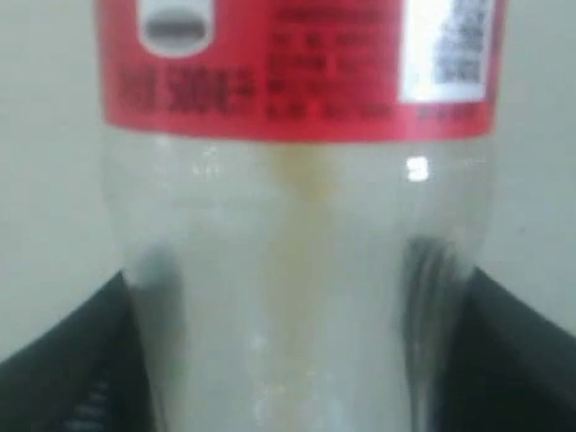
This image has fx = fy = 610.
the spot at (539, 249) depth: 10.0 inches.
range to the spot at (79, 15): 10.4 inches.
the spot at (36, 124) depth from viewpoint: 10.5 inches.
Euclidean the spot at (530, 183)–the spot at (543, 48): 2.2 inches.
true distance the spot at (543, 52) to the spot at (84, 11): 7.7 inches.
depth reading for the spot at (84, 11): 10.4 inches.
